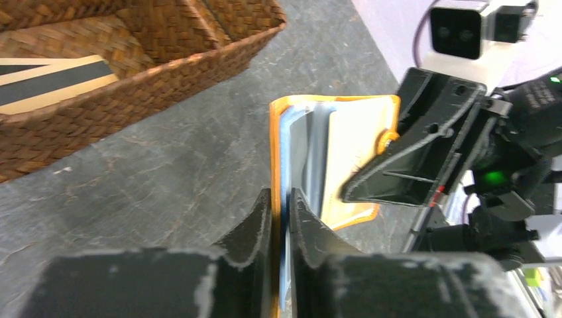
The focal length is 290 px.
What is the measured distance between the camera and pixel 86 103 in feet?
0.486

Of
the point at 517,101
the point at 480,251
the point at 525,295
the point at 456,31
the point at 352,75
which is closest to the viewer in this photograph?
the point at 456,31

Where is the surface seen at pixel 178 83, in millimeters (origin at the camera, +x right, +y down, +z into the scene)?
(-82, -58, 219)

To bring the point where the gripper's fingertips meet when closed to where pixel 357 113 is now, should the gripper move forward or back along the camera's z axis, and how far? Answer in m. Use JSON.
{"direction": "forward", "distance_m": 0.027}

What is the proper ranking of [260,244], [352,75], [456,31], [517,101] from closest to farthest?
[260,244] < [456,31] < [517,101] < [352,75]

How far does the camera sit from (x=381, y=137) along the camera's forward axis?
0.199 meters

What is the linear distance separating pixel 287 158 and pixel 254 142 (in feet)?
0.604

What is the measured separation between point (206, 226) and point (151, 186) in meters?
0.056

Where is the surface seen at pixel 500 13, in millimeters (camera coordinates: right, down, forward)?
(144, -98, 190)

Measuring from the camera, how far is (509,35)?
196 mm

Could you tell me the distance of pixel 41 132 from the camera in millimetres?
145

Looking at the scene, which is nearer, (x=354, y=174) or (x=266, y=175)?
(x=354, y=174)

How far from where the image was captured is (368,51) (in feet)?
2.000

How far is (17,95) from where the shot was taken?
187 millimetres

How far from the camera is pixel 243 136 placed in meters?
0.304

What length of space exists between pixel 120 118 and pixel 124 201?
6.1 centimetres

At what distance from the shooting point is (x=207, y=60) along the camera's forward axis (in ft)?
0.691

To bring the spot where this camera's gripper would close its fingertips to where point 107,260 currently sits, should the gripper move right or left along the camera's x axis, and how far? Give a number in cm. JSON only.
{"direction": "left", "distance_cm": 2.0}

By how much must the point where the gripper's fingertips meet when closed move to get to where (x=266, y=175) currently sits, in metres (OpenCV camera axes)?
(-0.018, -0.001, 0.157)

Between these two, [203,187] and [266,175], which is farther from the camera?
[266,175]

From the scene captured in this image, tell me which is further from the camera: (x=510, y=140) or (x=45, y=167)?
(x=510, y=140)

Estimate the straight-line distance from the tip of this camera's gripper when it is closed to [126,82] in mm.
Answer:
108

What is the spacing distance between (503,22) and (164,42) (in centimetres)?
25.8

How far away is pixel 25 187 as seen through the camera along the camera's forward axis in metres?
0.176

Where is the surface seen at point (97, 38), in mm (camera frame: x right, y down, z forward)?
(-156, -101, 235)

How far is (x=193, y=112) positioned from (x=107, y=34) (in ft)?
0.311

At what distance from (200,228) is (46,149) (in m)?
0.119
